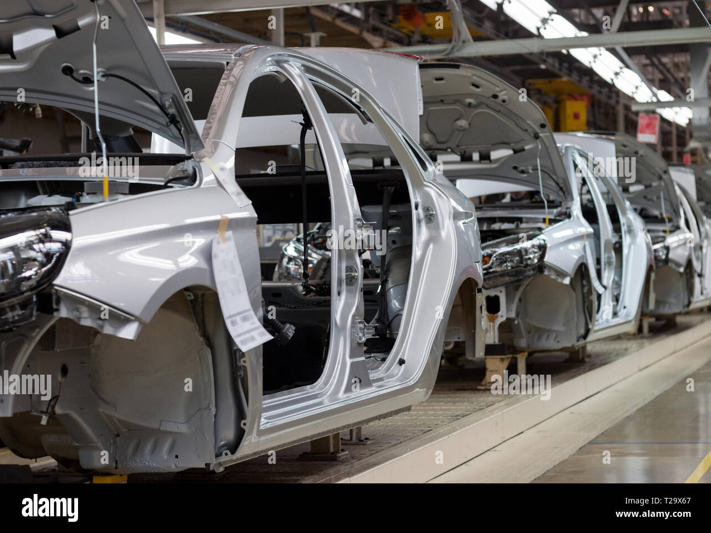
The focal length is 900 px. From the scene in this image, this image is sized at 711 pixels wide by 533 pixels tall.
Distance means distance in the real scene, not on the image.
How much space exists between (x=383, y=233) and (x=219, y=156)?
1.65 meters

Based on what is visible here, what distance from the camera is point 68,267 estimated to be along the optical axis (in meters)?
2.18

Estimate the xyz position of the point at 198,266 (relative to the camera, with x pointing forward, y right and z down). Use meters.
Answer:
(2.52, -0.44, 0.00)

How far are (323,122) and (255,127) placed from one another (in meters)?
1.10

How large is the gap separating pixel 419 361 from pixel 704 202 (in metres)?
14.5

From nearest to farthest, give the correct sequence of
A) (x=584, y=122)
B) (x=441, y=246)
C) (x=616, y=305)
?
(x=441, y=246) < (x=616, y=305) < (x=584, y=122)

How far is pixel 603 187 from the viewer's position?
8826 mm

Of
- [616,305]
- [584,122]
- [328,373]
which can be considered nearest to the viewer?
[328,373]

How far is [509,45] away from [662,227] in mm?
3087

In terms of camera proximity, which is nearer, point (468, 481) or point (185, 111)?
point (185, 111)

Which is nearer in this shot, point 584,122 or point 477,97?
point 477,97

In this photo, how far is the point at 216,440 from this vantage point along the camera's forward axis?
2735 mm

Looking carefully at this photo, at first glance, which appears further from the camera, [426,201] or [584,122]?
[584,122]

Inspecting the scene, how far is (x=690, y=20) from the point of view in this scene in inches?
584

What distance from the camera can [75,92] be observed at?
10.1 feet

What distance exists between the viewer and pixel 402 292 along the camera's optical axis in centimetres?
432

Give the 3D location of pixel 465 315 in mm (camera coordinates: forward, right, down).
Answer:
(5007, 617, 276)

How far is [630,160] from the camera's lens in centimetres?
1027

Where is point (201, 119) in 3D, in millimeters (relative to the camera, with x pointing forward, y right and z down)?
(4466, -766, -734)

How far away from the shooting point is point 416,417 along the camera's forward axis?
5.27 m

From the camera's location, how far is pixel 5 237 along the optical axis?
214 centimetres

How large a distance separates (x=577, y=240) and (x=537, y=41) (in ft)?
16.9

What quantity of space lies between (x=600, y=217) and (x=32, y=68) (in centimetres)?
576
